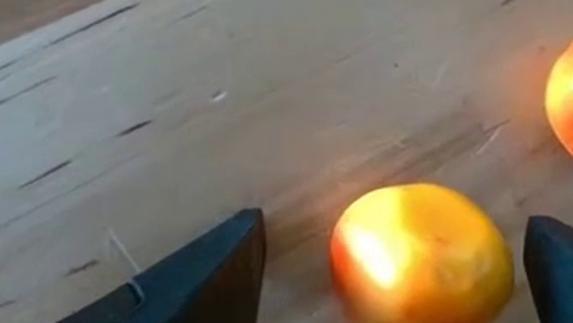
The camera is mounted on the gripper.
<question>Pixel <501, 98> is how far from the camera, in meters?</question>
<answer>0.097</answer>
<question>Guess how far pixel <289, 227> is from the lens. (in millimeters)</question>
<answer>96</answer>
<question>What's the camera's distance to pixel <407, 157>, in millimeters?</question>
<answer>96</answer>
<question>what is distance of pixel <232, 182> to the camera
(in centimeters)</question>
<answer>9.6</answer>
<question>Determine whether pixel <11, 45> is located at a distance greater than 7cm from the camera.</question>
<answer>Yes.</answer>
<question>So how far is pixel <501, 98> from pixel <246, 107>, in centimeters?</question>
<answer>4.5</answer>
